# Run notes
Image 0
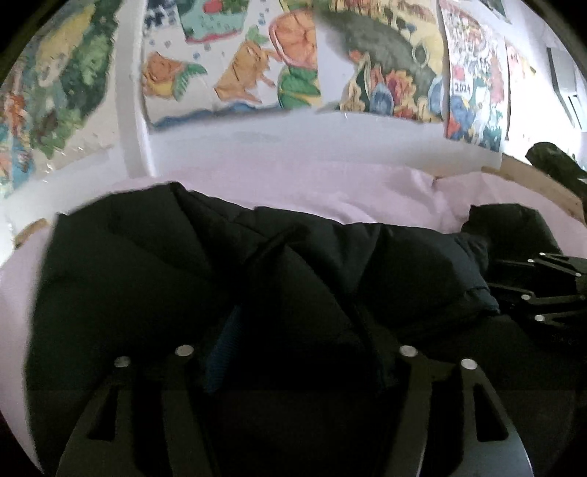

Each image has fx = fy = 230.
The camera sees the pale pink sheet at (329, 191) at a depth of twenty-three centimetres.
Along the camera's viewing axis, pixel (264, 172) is twenty-four centimetres out.
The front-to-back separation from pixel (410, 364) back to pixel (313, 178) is nineteen centimetres.
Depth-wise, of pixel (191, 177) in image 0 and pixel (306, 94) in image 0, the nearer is pixel (191, 177) in image 0.
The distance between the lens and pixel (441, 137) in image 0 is thirty-five centimetres.
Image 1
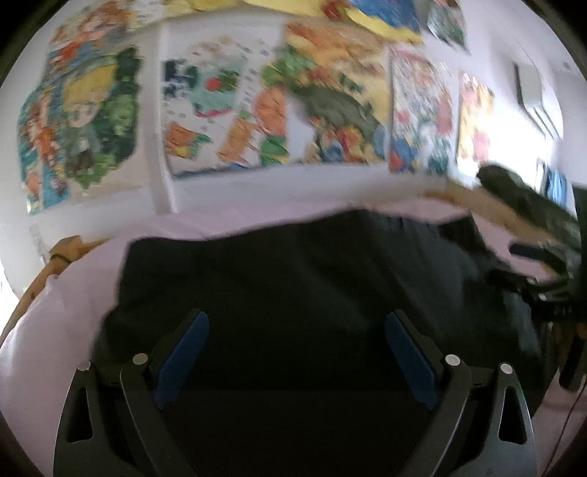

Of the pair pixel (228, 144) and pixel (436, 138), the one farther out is pixel (436, 138).
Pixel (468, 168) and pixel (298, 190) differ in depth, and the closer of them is pixel (298, 190).
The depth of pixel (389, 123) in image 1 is forty-eight centimetres.
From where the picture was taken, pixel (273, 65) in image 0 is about twenty-four centimetres away.
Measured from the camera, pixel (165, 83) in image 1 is thirty-one centimetres away.
